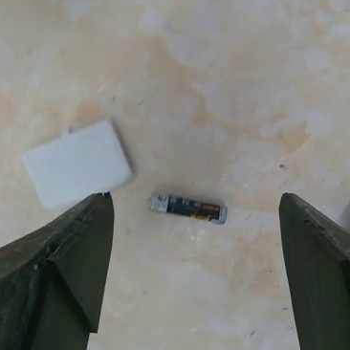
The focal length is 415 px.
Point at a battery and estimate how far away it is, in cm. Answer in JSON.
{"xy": [187, 208], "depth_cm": 22.2}
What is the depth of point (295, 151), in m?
0.235
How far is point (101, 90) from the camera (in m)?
0.217
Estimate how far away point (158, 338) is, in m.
0.236
